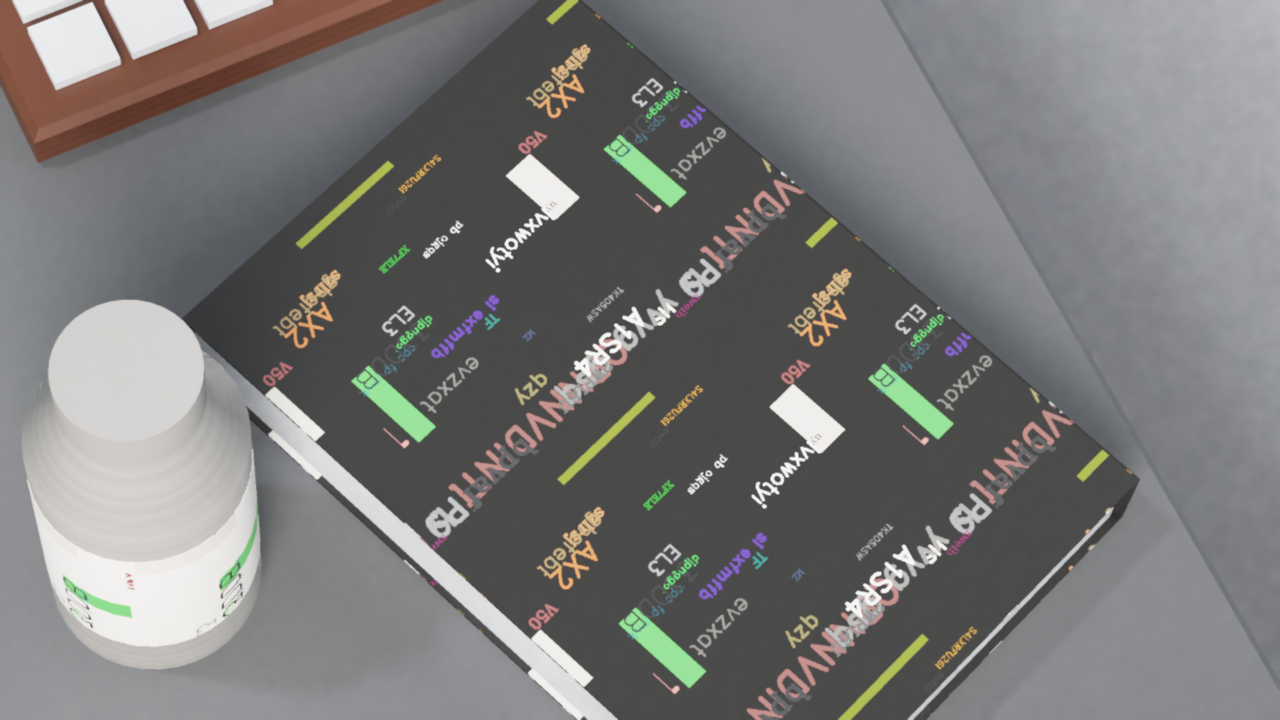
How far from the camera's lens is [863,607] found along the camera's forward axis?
2.694 feet

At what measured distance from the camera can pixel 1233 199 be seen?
1411mm

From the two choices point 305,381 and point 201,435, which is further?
point 305,381

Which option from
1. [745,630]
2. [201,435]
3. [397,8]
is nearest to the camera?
[201,435]

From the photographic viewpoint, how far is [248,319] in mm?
840

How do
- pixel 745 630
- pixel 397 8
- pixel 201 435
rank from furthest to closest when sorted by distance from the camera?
1. pixel 397 8
2. pixel 745 630
3. pixel 201 435

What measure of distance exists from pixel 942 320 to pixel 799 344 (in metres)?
0.033

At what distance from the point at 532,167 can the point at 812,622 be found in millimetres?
124

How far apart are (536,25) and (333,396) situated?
0.339 feet

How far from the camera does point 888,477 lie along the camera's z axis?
834 mm

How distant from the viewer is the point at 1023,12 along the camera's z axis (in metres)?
1.533

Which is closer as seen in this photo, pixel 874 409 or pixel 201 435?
pixel 201 435

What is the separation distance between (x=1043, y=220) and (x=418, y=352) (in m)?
0.799

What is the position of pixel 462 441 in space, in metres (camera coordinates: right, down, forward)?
(-0.039, 0.018, 0.831)

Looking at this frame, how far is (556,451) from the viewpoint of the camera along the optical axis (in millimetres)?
831

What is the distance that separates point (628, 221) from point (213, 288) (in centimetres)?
9.6

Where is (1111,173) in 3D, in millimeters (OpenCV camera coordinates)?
(187, -74, 1513)

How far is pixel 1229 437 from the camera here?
4.946ft

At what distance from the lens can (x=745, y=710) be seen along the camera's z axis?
810mm

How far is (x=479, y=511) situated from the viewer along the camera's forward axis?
2.706 ft

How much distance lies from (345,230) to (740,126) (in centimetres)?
10.2

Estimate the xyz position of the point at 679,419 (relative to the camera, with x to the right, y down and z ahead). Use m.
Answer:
(0.009, 0.013, 0.836)
